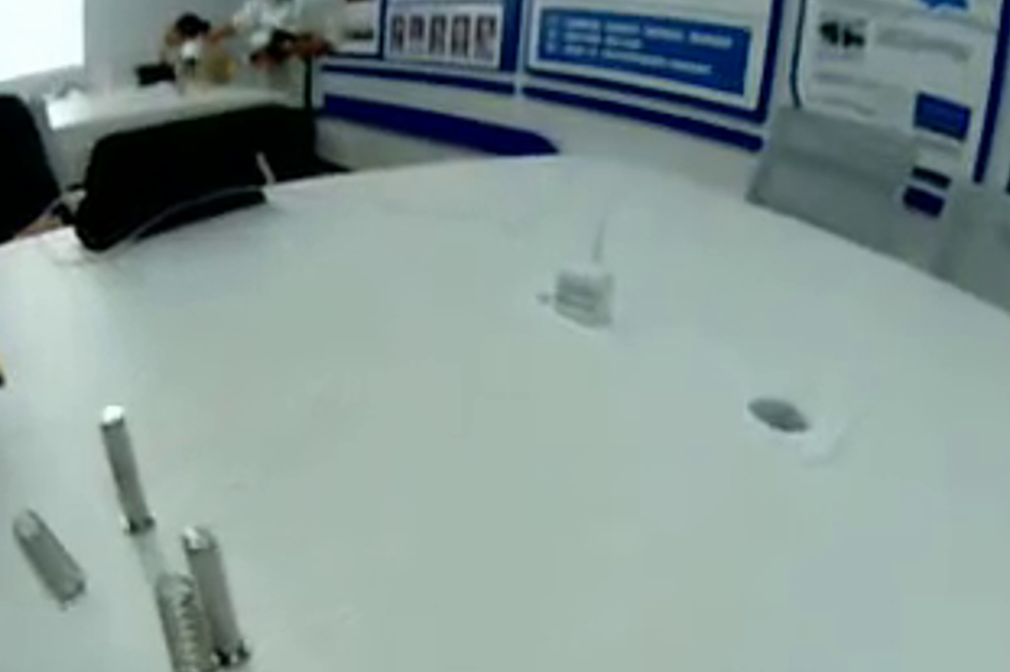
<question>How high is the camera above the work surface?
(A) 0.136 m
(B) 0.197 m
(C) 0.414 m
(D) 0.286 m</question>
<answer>B</answer>
